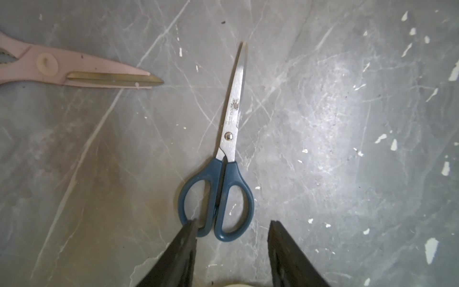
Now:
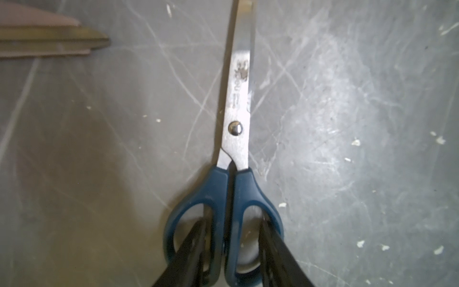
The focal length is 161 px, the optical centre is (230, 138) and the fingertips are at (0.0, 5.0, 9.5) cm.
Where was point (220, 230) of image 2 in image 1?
[213, 199]
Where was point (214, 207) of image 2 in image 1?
[211, 183]
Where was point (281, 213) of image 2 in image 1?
[255, 193]
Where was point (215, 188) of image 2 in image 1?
[213, 171]
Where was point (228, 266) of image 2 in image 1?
[216, 224]
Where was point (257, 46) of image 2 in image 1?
[245, 90]
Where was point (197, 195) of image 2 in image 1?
[202, 174]
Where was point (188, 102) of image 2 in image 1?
[203, 119]
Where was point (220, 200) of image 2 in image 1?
[215, 179]
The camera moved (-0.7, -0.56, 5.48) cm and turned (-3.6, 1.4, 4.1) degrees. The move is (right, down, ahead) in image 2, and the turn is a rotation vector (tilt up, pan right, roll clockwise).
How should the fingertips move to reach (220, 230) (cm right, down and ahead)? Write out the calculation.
Same point in image 1: (213, 199)
Lens distortion: small
With the camera's turn undone = (213, 199) rotated by (3.6, -1.4, -4.1) degrees = (213, 189)
Shift in y = 189 - 230 = -41 px
Pixels from centre = 189 - 138 = 51 px
Depth = (focal length * move down - pixels from centre * move ahead) / shift = (161 * (-0.56) - 51 * 5.48) / (-41) = (-90.16 - 279.48) / (-41) = -369.64 / (-41) = 9.0 cm
Right of the camera ~ -0.6 cm
Down from the camera ~ 4.8 cm
Offset = (right, down, depth) - fingertips = (-0.6, 4.8, 9.0) - (0.0, 5.0, 9.5) = (-0.6, -0.2, -0.5) cm
Between the fingers? yes
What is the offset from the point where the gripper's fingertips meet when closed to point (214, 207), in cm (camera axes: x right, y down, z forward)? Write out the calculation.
Same point in image 1: (211, 183)
Lens distortion: small
With the camera's turn undone = (211, 183) rotated by (3.6, -1.4, -4.1) degrees = (210, 174)
Shift in y = 174 - 207 = -33 px
Pixels from centre = 174 - 138 = 36 px
Depth = (focal length * move down - pixels from centre * move ahead) / shift = (161 * (-0.56) - 36 * 5.48) / (-33) = (-90.16 - 197.28) / (-33) = -287.44 / (-33) = 8.7 cm
Right of the camera ~ -0.9 cm
Down from the camera ~ 3.5 cm
Offset = (right, down, depth) - fingertips = (-0.9, 3.5, 8.7) - (0.0, 5.0, 9.5) = (-0.9, -1.5, -0.8) cm
Between the fingers? maybe
